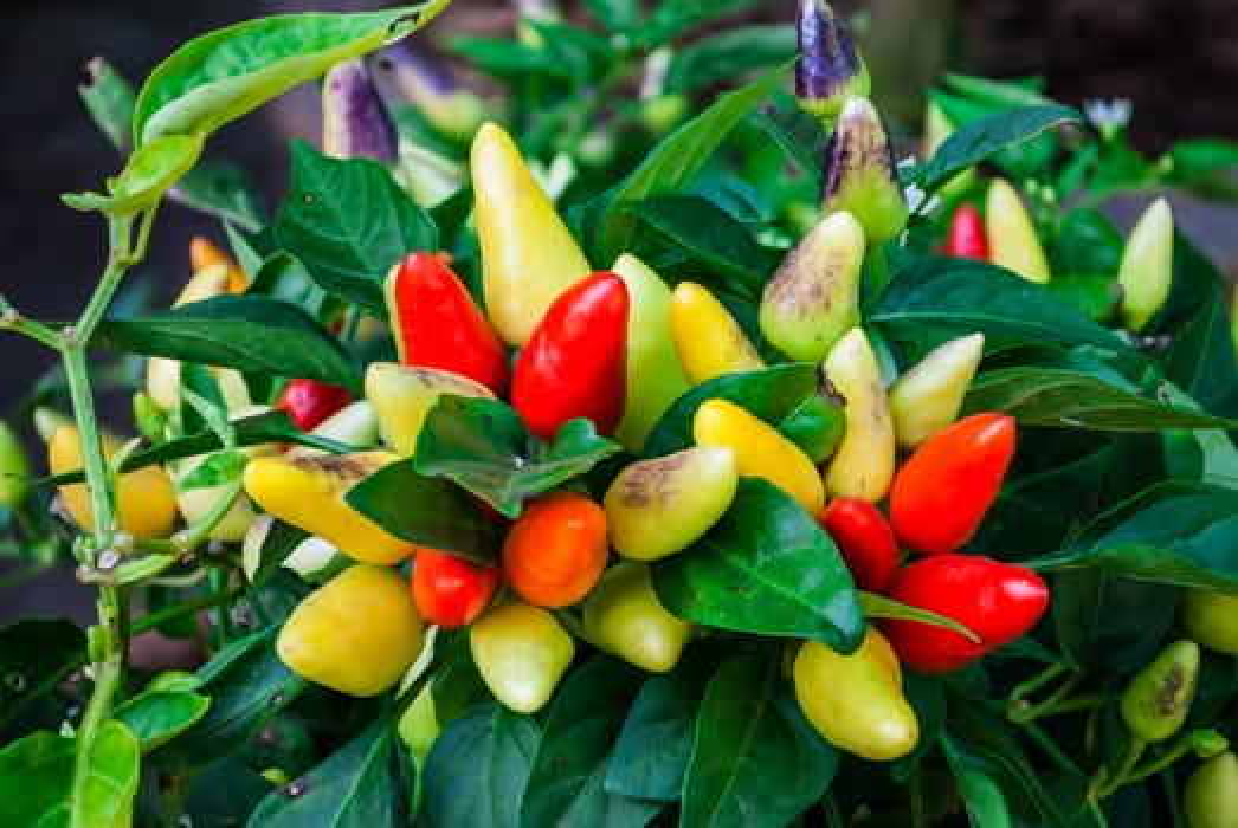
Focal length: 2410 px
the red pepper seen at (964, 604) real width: 1.8 cm
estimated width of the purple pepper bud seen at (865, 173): 1.2 cm
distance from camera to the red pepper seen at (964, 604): 38.8 cm
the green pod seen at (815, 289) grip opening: 1.6 cm
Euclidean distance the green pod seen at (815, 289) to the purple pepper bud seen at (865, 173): 2.6 cm
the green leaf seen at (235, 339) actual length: 4.4 cm
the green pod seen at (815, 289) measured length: 2.7 cm
